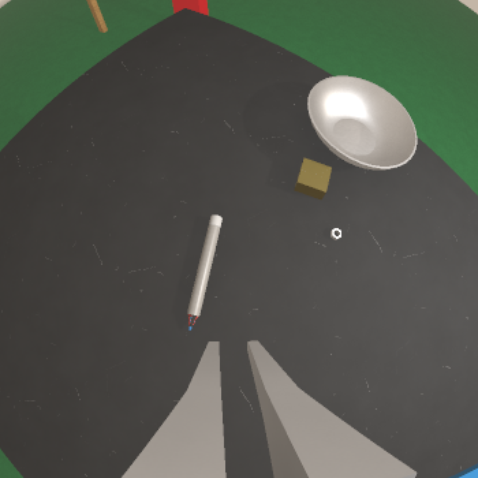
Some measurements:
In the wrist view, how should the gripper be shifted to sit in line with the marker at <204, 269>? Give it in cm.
left by 2.3 and up by 2.0
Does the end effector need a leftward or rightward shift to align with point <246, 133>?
right
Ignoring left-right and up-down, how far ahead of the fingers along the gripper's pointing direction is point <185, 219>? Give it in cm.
22.4
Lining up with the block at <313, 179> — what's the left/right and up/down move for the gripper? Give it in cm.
right by 11.5 and up by 13.2
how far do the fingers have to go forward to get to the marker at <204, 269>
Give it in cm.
18.7
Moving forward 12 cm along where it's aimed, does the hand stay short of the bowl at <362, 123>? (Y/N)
Y.
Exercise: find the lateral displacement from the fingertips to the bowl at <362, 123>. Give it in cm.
right by 22.2
